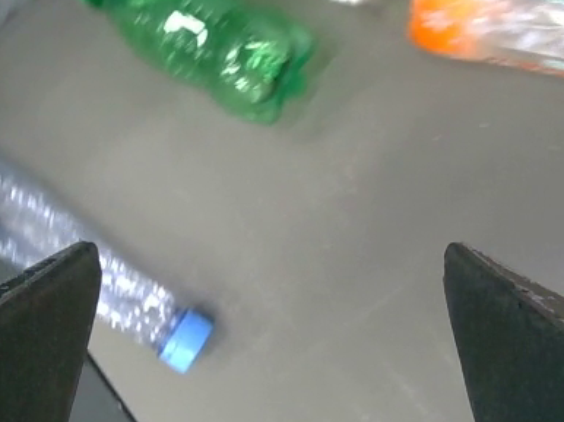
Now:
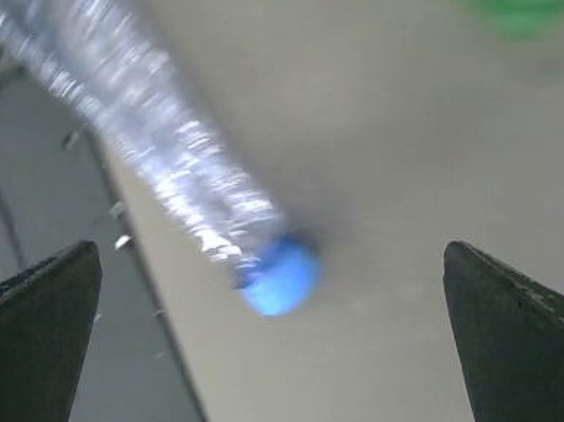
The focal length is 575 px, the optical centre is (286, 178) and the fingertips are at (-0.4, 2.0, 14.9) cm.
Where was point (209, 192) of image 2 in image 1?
[124, 295]
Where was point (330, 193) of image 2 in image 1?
[206, 270]
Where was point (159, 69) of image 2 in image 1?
[69, 223]
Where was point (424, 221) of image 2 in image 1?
[275, 268]
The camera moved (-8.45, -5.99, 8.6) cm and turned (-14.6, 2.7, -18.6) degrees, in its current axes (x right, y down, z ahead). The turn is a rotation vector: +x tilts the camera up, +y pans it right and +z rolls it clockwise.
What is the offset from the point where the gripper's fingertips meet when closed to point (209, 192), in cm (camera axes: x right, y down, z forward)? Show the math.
Match in image 1: (124, 295)
Lens distortion: small
Corrected for the turn = (124, 295) rotated by (14.6, -2.7, 18.6) degrees = (90, 88)
Shift in x = 90 − 209 = -119 px
Pixels from centre = 90 − 286 = -196 px
Depth = (focal length × move right − pixels from centre × move ahead) ÷ shift = (575 × (-8.45) − (-196) × 8.6) ÷ (-119) = (-4858.75 − (-1685.6)) ÷ (-119) = -3173.15 ÷ (-119) = 26.7 cm
Right of the camera = (x − centre x) × depth ÷ focal length = (209 − 286) × 26.7 ÷ 575 = -3.6 cm
Down from the camera = (y − centre y) × depth ÷ focal length = (192 − 178) × 26.7 ÷ 575 = 0.7 cm
From the fingertips = (right, down, depth) − fingertips = (-3.6, 0.7, 26.7) − (-0.4, 2.0, 14.9) = (-3.2, -1.3, 11.8) cm
Between the fingers? no
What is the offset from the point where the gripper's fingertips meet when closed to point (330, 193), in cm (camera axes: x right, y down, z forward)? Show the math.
Match in image 1: (206, 270)
Lens distortion: small
Corrected for the turn = (206, 270) rotated by (14.6, -2.7, 18.6) degrees = (177, 90)
Shift in x = 177 − 330 = -153 px
Pixels from centre = 177 − 286 = -109 px
Depth = (focal length × move right − pixels from centre × move ahead) ÷ shift = (575 × (-8.45) − (-109) × 8.6) ÷ (-153) = (-4858.75 − (-937.4)) ÷ (-153) = -3921.35 ÷ (-153) = 25.6 cm
Right of the camera = (x − centre x) × depth ÷ focal length = (330 − 286) × 25.6 ÷ 575 = 2.0 cm
Down from the camera = (y − centre y) × depth ÷ focal length = (193 − 178) × 25.6 ÷ 575 = 0.7 cm
From the fingertips = (right, down, depth) − fingertips = (2.0, 0.7, 25.6) − (-0.4, 2.0, 14.9) = (2.4, -1.3, 10.7) cm
Between the fingers? no
